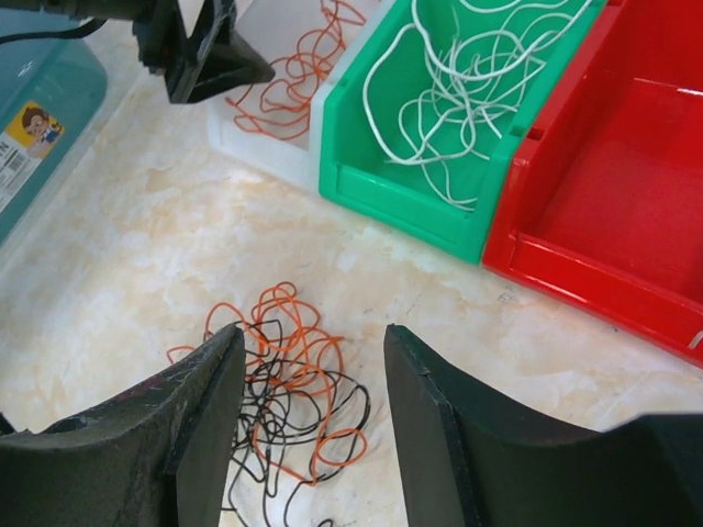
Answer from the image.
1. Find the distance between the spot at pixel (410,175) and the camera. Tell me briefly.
The z-distance from the camera to the spot at pixel (410,175) is 0.337 meters.
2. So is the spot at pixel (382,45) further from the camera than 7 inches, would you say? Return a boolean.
true
